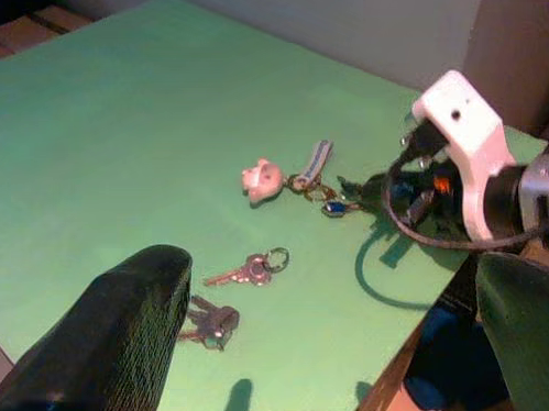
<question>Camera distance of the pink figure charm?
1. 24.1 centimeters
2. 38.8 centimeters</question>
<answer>2. 38.8 centimeters</answer>
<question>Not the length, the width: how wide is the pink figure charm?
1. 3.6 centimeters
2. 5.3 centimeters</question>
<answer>1. 3.6 centimeters</answer>
